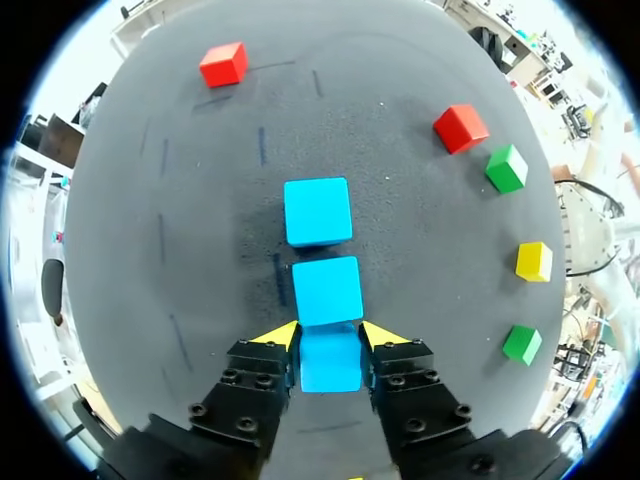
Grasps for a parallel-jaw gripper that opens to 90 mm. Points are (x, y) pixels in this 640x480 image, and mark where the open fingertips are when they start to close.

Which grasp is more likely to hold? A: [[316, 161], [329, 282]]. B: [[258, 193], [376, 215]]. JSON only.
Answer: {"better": "B", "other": "blocked"}

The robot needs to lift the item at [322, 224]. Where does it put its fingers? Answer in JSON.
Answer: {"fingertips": [[270, 224], [361, 215]]}

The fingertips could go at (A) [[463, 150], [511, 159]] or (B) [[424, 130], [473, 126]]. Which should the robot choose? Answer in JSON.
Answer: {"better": "B", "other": "finger_hits_object"}

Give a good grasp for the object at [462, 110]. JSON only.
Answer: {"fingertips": [[421, 136], [486, 145]]}

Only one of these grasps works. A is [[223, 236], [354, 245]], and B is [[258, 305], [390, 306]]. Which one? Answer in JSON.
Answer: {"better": "B", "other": "slips"}

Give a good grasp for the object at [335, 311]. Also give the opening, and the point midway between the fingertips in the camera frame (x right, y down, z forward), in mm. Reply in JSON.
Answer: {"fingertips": [[277, 288], [369, 281]], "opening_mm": 52, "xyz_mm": [-3, 23, 115]}

